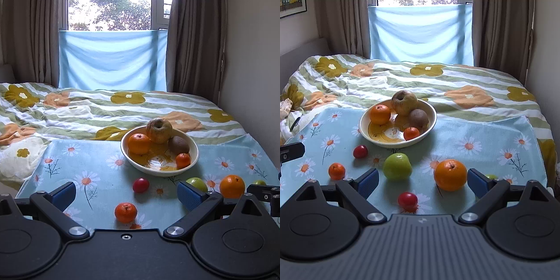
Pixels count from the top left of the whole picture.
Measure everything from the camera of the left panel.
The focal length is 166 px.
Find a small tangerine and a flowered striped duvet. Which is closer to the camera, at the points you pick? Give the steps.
Small tangerine: at (126, 213), depth ~ 26.0 cm
Flowered striped duvet: at (84, 112), depth ~ 104.2 cm
Depths: 26.0 < 104.2
Closer: small tangerine
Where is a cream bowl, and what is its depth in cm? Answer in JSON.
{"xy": [194, 157], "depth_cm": 37.6}
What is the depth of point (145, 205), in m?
0.30
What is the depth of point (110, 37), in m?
1.35
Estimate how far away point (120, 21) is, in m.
1.28
